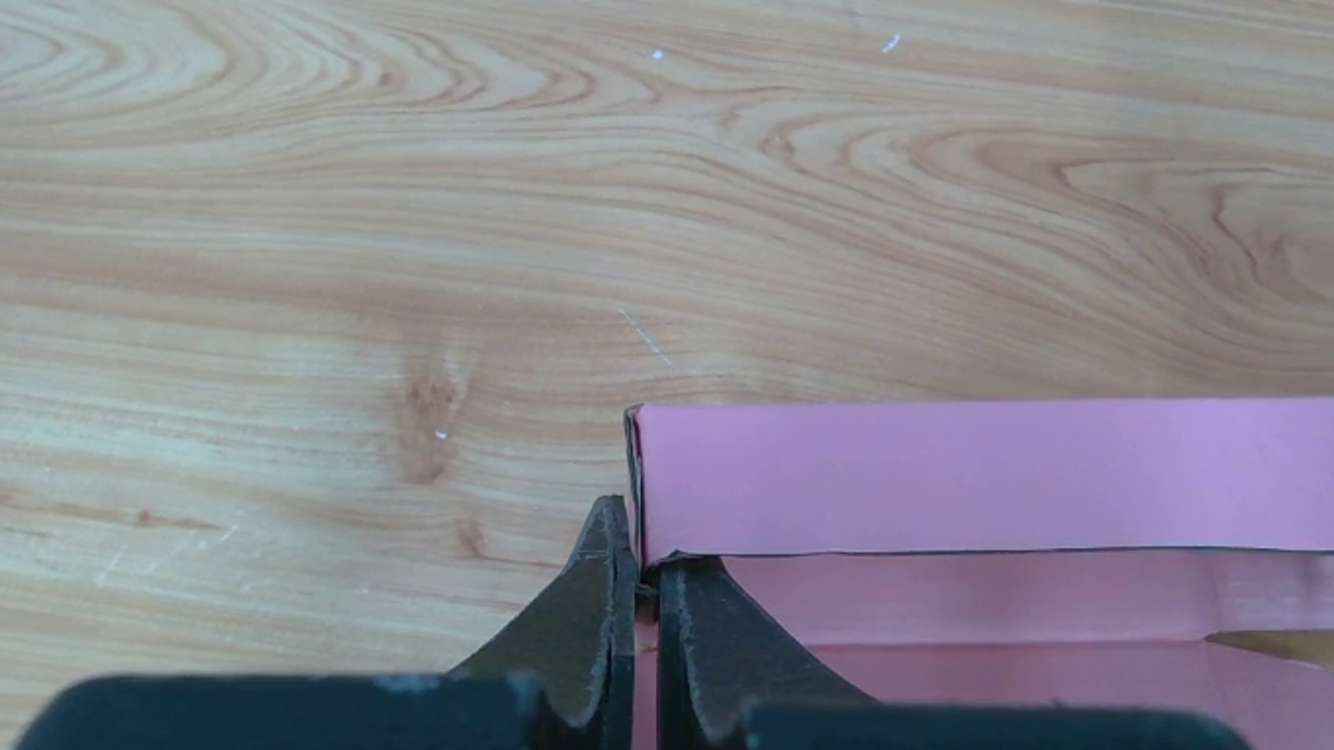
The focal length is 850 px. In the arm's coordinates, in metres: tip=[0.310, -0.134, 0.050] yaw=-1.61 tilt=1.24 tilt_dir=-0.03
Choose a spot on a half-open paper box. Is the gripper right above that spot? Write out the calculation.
Half-open paper box: pixel (943, 606)
Spot straight below the gripper: (647, 518)
Offset right in the picture ≈ 0.061 m
Offset up in the picture ≈ -0.011 m
Picture right, in the arm's axes = (cos(yaw), sin(yaw)) = (cos(-1.61), sin(-1.61)) = (-0.039, -0.999)
Picture up, in the arm's axes = (-sin(yaw), cos(yaw)) = (0.999, -0.039)
Move = offset right × picture right + offset up × picture up = 0.061 × (-0.039, -0.999) + (-0.011) × (0.999, -0.039) = (-0.013, -0.061) m
Target = tip + move = (0.310, -0.134) + (-0.013, -0.061) = (0.297, -0.195) m
Distance to move = √((-0.013)² + (-0.061)²) = 0.062 m
Lined up (within 0.02 m)? 0.062 ≥ 0.02, so no
